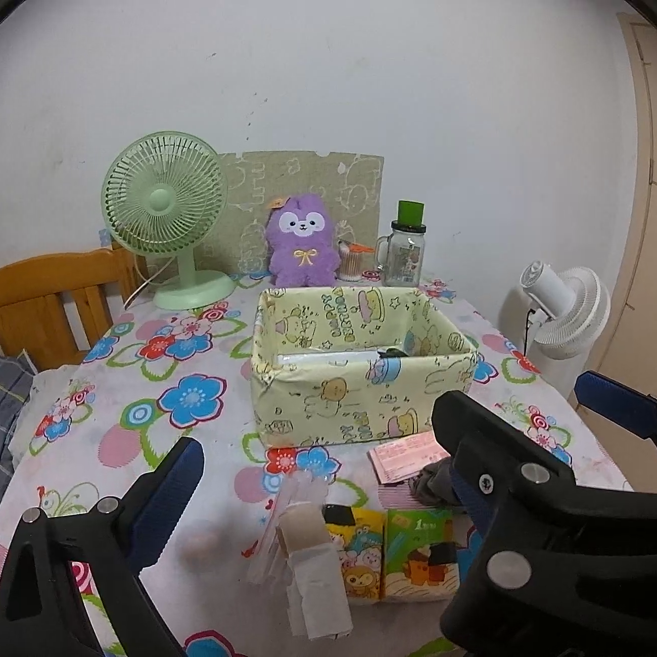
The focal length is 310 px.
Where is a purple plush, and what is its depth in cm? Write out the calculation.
Location: (303, 242)
Edges: (268, 246), (334, 237)
Apparent span = √((334 - 268)² + (246 - 237)²) = 67 px
Actual span ≈ 13.3 cm
Distance from the camera = focal length × actual span / apparent span = 310 × 13.3 / 67 = 61.5 cm
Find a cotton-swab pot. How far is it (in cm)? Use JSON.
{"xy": [351, 260], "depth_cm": 63.6}
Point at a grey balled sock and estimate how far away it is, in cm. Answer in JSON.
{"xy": [432, 482], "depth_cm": 20.9}
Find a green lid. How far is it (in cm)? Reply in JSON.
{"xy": [411, 214], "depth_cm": 54.8}
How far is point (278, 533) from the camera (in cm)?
17.8
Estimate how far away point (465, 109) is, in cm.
52.8
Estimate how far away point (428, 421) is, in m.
0.287
